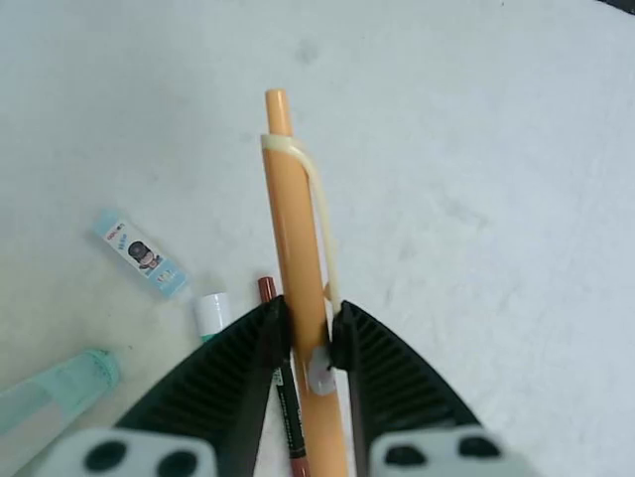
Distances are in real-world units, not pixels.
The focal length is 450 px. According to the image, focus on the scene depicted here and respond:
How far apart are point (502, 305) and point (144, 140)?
23.7 cm

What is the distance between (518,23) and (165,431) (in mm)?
310

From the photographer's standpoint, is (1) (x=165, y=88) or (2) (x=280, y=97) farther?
(1) (x=165, y=88)

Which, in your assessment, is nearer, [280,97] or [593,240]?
[280,97]

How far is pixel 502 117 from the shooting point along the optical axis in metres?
0.284

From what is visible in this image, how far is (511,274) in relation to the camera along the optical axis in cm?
27.7

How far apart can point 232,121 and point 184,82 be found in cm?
3.7

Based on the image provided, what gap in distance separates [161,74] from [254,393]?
230 mm

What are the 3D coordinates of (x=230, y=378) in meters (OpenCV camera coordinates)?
(-0.021, 0.030, 0.098)

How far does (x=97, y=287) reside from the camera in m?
0.256

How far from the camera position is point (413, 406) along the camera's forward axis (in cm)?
8.8

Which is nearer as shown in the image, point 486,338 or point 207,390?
point 207,390

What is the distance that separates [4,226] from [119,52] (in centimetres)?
12.0

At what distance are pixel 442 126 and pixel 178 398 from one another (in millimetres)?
238

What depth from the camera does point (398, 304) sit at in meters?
0.270

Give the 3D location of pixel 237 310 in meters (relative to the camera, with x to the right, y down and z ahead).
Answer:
(-0.053, 0.042, 0.261)

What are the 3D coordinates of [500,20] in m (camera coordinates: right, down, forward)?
(0.110, -0.140, 0.288)

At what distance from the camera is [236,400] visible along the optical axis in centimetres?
9.1

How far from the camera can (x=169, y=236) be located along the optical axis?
0.261 m

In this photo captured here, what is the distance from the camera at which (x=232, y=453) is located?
80mm

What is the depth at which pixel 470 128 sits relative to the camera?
0.924 feet
